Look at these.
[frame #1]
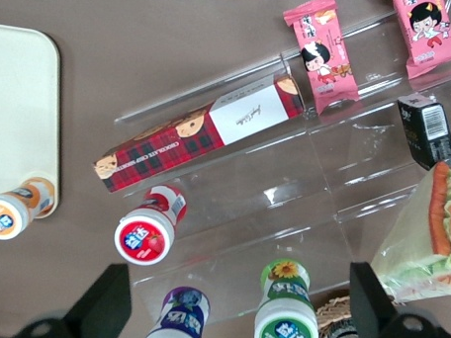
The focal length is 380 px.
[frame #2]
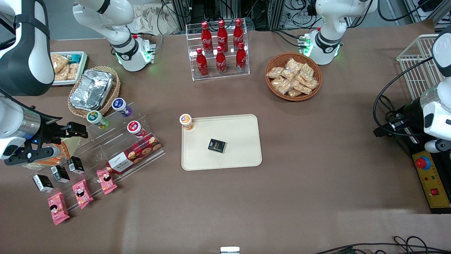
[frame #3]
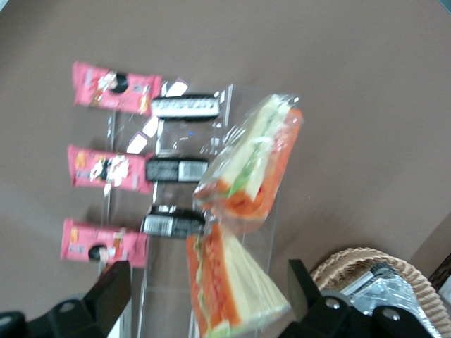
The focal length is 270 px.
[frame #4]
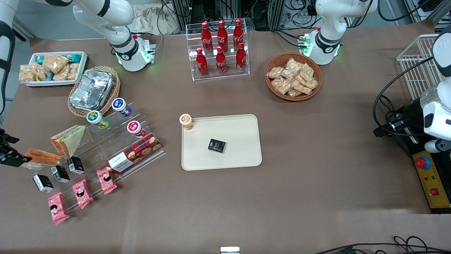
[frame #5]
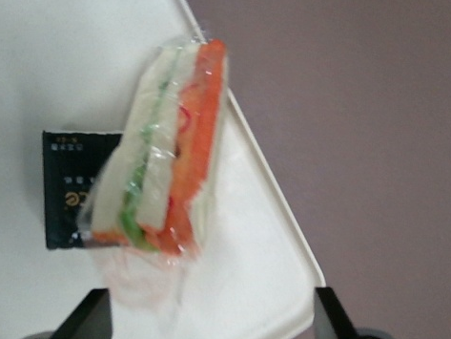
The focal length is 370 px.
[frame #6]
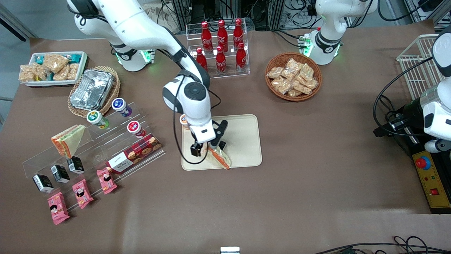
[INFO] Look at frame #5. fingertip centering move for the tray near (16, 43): Left: 5.3 inches / up: 4.8 inches.
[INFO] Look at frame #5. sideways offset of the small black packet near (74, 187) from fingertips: Left: 3.6 inches.
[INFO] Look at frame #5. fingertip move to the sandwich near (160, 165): Left: 1.0 inches / up: 2.0 inches / forward: 0.9 inches.
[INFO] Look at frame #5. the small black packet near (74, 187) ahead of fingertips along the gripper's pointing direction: 3.0 inches.
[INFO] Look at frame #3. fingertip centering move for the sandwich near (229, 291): Right: 0.4 inches / down: 2.5 inches.
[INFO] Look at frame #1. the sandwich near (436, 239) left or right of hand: Right.
